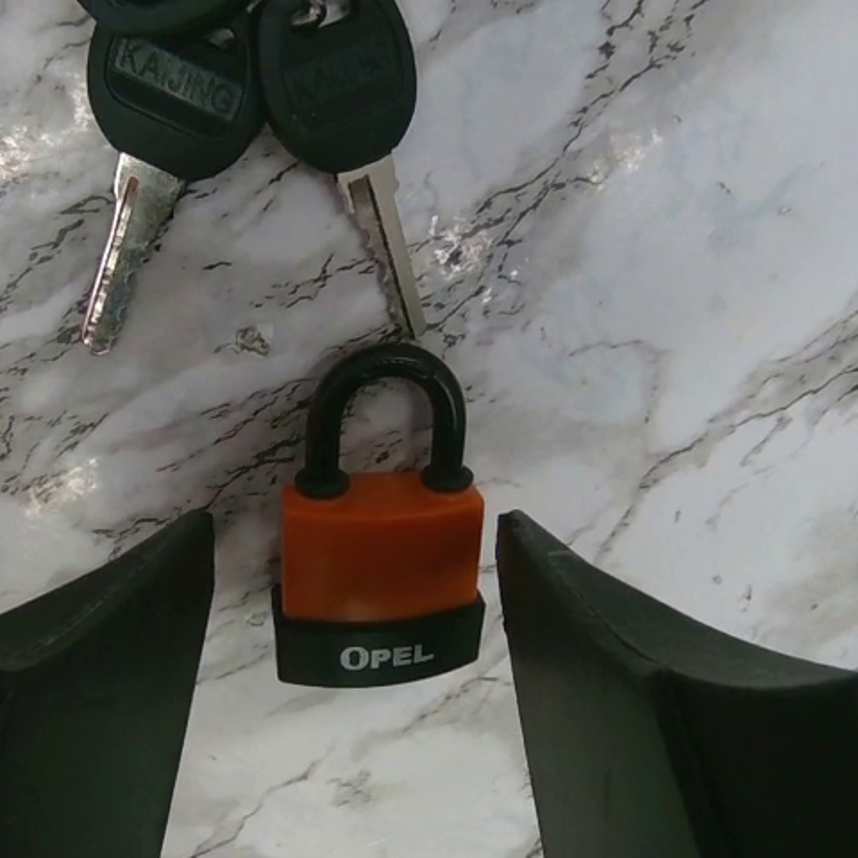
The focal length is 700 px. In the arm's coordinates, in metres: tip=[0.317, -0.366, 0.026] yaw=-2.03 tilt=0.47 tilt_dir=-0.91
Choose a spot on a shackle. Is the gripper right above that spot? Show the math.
Shackle: pixel (322, 481)
Spot straight below the gripper: (355, 525)
Error right in the image ≈ -0.006 m
Error up in the image ≈ 0.012 m
Image right, in the arm's axes = (cos(yaw), sin(yaw)) = (cos(-2.03), sin(-2.03)) = (-0.443, -0.896)
Image up, in the arm's axes = (-sin(yaw), cos(yaw)) = (0.896, -0.443)
Move = error right * image right + error up * image up = -0.006 * (-0.443, -0.896) + 0.012 * (0.896, -0.443) = (0.013, 0.000) m
Target = tip + move = (0.317, -0.366) + (0.013, 0.000) = (0.330, -0.366) m
Distance to move = sqrt(0.013^2 + 0.000^2) = 0.013 m
Lined up (within 0.02 m)? 0.013 < 0.02, so yes
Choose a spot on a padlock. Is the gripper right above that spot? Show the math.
Padlock: pixel (378, 606)
Spot straight below the gripper: (355, 525)
Error right in the image ≈ 0.003 m
Error up in the image ≈ -0.013 m
Image right, in the arm's axes = (cos(yaw), sin(yaw)) = (cos(-2.03), sin(-2.03)) = (-0.443, -0.896)
Image up, in the arm's axes = (-sin(yaw), cos(yaw)) = (0.896, -0.443)
Move = error right * image right + error up * image up = 0.003 * (-0.443, -0.896) + (-0.013) * (0.896, -0.443) = (-0.013, 0.003) m
Target = tip + move = (0.317, -0.366) + (-0.013, 0.003) = (0.304, -0.363) m
Distance to move = sqrt((-0.013)^2 + 0.003^2) = 0.013 m
Lined up (within 0.02 m)? 0.013 < 0.02, so yes
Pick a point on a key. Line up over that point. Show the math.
Key: pixel (338, 81)
Spot straight below the gripper: (355, 525)
Error right in the image ≈ -0.001 m
Error up in the image ≈ 0.085 m
Image right, in the arm's axes = (cos(yaw), sin(yaw)) = (cos(-2.03), sin(-2.03)) = (-0.443, -0.896)
Image up, in the arm's axes = (-sin(yaw), cos(yaw)) = (0.896, -0.443)
Move = error right * image right + error up * image up = -0.001 * (-0.443, -0.896) + 0.085 * (0.896, -0.443) = (0.077, -0.037) m
Target = tip + move = (0.317, -0.366) + (0.077, -0.037) = (0.394, -0.403) m
Distance to move = sqrt(0.077^2 + (-0.037)^2) = 0.085 m
Lined up before the move (within 0.02 m)? 0.085 >= 0.02, so no
